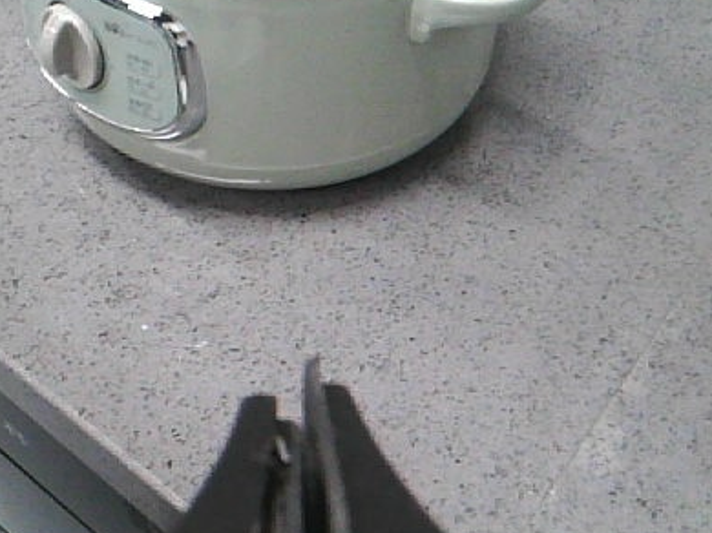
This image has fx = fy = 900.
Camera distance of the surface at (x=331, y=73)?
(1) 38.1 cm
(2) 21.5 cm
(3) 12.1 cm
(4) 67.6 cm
(1)

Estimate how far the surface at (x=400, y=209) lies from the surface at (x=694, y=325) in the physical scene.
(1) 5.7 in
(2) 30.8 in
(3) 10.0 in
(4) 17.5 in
(1)

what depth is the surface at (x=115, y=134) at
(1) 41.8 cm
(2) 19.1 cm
(1)

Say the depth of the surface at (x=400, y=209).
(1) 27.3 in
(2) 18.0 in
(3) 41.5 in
(2)

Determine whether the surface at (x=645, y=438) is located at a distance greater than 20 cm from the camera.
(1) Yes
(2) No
(1)

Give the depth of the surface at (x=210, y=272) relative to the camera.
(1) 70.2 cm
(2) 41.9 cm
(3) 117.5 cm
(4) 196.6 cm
(2)

